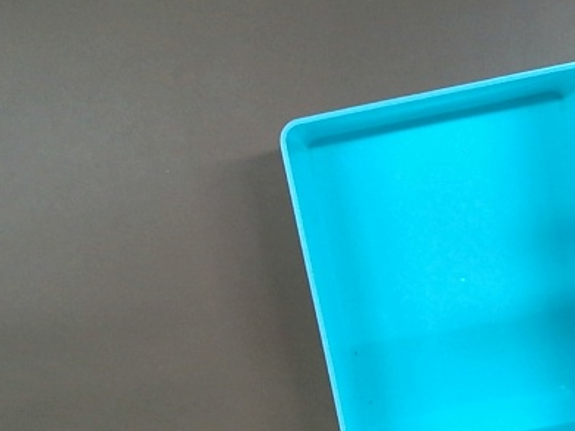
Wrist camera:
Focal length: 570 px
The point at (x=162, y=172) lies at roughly 51.7 centimeters from the camera.
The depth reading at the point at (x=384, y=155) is 49.3 centimeters.
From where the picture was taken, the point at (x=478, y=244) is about 48.8 centimeters away.
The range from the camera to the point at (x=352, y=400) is 47.7 centimeters.
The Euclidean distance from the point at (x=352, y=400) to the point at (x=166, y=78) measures 32.1 centimeters.
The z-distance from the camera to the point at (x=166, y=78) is 51.0 centimeters.
